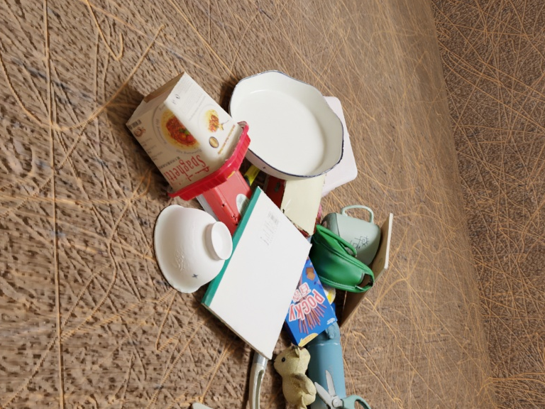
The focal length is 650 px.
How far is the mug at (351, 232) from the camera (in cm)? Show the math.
Edges: (325, 215), (372, 260)
Physical size: about 12.7 cm
Size in the image = sqrt((372 - 325)^2 + (260 - 215)^2) = 65 px
Depth = focal length * physical size / size in the image = 650 * 12.7 / 65 = 127.0 cm
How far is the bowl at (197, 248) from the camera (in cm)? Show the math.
Edges: (190, 207), (190, 293)
Physical size: about 11.2 cm
Size in the image = 293 - 207 = 86 px
Depth = focal length * physical size / size in the image = 650 * 11.2 / 86 = 84.7 cm
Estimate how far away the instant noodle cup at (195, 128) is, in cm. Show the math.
Edges: (163, 84), (224, 182)
Physical size: about 14.7 cm
Size in the image = sqrt((224 - 163)^2 + (182 - 84)^2) = 115 px
Depth = focal length * physical size / size in the image = 650 * 14.7 / 115 = 83.1 cm
